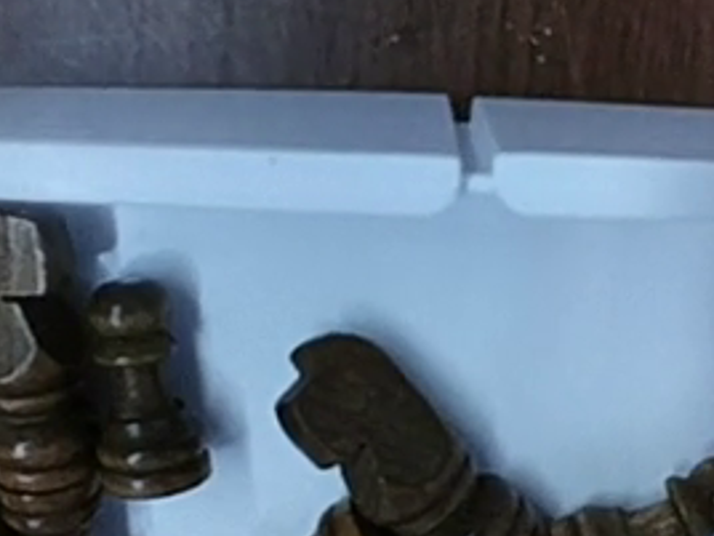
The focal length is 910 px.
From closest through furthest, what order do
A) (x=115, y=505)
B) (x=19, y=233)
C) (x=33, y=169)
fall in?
(x=33, y=169) < (x=19, y=233) < (x=115, y=505)

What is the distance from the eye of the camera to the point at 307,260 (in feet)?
0.385

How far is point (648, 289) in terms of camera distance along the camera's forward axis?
11.5cm

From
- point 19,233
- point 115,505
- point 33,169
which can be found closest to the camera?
point 33,169

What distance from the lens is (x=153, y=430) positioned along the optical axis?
11.4 cm

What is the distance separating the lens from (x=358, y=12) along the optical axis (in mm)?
111

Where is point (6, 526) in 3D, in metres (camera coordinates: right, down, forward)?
(-0.051, 0.037, 0.120)

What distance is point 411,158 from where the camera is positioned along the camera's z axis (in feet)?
0.245

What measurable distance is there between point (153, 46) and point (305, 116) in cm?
3.3

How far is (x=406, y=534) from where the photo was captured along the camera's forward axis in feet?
0.381

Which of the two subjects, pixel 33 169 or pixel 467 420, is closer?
pixel 33 169

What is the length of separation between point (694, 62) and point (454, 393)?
2.14 inches

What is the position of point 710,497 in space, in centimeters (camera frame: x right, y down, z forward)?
(4.9, 3.3, 11.8)

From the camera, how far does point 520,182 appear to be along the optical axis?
0.074 metres

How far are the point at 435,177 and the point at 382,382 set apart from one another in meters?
0.046

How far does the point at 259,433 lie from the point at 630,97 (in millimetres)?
68

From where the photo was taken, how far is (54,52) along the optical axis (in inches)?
4.57

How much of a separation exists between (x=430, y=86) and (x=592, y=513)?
6.2 centimetres

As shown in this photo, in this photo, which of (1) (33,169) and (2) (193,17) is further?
(2) (193,17)

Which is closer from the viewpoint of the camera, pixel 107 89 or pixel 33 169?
pixel 33 169

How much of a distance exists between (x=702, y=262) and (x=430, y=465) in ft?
0.146

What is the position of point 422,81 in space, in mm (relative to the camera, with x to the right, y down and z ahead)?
(8, -24, 113)

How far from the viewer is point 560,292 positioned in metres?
0.116
